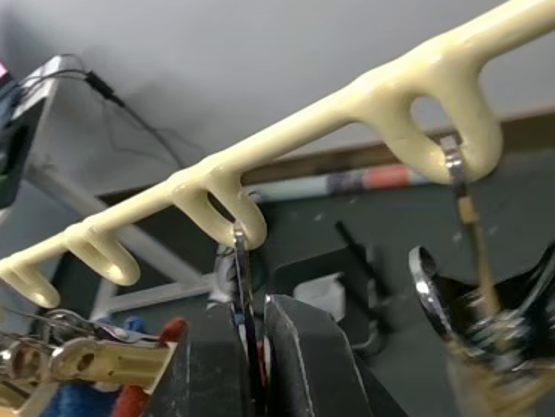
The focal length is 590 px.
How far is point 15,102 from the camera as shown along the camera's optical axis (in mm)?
1148

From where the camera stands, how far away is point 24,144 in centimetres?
101.0

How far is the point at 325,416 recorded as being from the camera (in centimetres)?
6.7

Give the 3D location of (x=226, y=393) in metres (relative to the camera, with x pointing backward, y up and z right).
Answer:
(-0.069, -0.022, -0.006)

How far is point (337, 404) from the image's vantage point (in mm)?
69

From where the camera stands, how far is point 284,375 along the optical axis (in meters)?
0.081

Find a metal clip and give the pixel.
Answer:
(242, 293)

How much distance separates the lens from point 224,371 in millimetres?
73

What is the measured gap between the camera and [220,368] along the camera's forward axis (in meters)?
0.074

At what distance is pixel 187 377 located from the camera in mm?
72
